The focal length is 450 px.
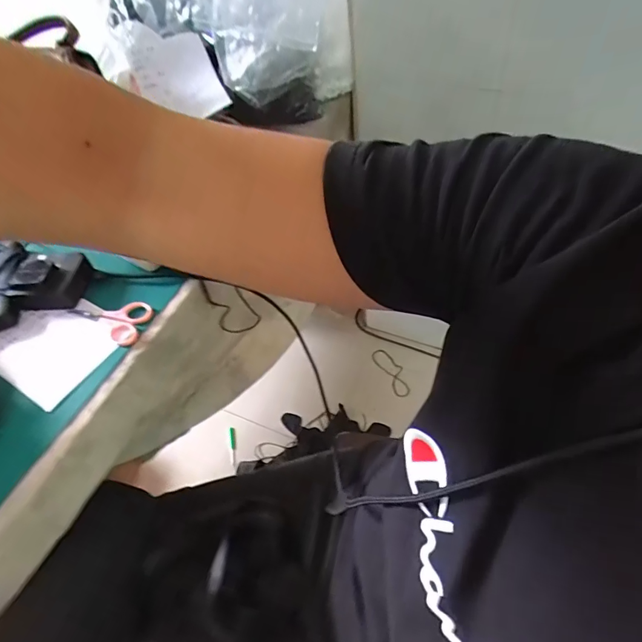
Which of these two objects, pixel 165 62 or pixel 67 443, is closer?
pixel 67 443

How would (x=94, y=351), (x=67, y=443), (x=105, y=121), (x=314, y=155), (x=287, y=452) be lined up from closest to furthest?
1. (x=105, y=121)
2. (x=314, y=155)
3. (x=67, y=443)
4. (x=94, y=351)
5. (x=287, y=452)

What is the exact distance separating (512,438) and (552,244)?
3.60 inches

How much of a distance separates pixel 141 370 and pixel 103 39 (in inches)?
27.66

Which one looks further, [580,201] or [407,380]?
[407,380]

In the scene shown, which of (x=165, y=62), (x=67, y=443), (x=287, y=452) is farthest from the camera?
(x=287, y=452)

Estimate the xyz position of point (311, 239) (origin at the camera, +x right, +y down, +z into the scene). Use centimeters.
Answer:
(-0.5, -4.2, 23.4)

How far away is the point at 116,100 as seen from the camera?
0.217 m

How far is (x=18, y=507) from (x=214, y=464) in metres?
0.782

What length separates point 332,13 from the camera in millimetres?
726

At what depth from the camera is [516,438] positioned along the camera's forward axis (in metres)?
0.212

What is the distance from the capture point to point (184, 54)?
0.775 meters

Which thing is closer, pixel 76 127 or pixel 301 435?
pixel 76 127

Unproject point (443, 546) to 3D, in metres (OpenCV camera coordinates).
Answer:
(0.069, 0.127, 0.253)

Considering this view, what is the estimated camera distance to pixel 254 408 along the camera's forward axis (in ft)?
4.251

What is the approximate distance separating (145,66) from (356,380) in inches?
34.79

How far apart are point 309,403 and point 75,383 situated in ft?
2.655

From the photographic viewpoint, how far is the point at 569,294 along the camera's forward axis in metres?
0.189

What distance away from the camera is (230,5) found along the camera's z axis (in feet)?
2.303

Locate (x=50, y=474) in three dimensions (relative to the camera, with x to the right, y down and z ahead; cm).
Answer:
(-26.3, 14.9, 43.7)

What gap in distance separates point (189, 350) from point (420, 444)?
39.8cm

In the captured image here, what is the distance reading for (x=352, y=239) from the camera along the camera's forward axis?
21.9 cm

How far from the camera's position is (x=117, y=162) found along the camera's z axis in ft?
0.720
